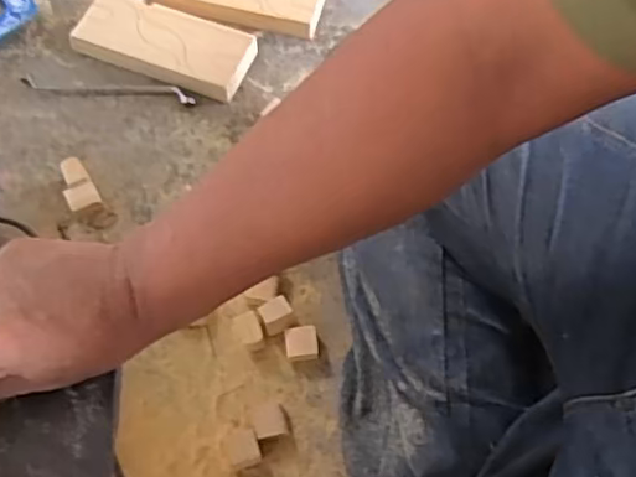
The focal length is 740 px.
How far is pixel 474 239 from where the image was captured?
0.521m

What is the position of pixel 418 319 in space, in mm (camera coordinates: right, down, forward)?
(75, 60, 554)

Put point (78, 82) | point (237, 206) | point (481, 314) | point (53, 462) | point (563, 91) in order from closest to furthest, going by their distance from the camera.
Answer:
1. point (563, 91)
2. point (237, 206)
3. point (53, 462)
4. point (481, 314)
5. point (78, 82)

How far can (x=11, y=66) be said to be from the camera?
779 mm

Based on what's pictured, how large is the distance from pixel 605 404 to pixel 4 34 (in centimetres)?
69.9

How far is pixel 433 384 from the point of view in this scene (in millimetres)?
547

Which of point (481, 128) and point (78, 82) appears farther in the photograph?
point (78, 82)

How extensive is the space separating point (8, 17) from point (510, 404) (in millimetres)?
644

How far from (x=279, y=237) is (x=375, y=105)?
0.088 metres

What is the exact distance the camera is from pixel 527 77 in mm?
315

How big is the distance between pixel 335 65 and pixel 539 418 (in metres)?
0.311

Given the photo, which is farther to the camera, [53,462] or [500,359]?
[500,359]

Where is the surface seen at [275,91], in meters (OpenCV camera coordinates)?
(-0.043, -0.152, 0.762)

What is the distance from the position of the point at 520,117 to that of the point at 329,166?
9.3 centimetres

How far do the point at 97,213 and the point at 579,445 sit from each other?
1.578 feet

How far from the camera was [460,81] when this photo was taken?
32.5cm

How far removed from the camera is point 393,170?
355mm

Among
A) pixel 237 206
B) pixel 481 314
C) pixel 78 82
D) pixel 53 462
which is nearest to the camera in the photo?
pixel 237 206

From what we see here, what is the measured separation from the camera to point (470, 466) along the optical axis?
0.527m

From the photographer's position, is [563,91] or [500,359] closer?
[563,91]

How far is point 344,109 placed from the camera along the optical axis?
1.157 feet

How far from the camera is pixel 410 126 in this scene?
342 mm

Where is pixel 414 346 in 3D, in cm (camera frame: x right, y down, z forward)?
(7.3, 8.1, 55.8)
